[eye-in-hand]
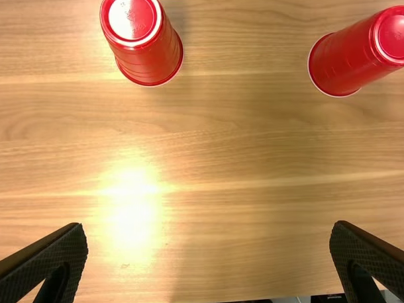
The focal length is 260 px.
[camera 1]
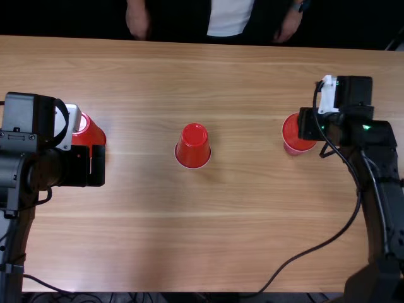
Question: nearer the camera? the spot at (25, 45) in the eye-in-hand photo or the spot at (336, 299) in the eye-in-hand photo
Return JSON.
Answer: {"estimate": "spot at (25, 45) in the eye-in-hand photo"}

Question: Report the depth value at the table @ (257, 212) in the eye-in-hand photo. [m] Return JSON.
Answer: {"estimate_m": 0.388}

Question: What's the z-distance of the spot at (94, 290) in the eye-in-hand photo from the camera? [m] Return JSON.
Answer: {"estimate_m": 0.383}

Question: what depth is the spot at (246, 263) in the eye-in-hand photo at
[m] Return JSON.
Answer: {"estimate_m": 0.392}

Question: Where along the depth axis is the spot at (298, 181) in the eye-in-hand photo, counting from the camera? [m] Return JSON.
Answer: {"estimate_m": 0.388}

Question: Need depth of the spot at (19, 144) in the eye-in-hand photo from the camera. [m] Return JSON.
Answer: {"estimate_m": 0.364}

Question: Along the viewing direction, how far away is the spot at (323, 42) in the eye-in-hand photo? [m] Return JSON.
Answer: {"estimate_m": 0.356}

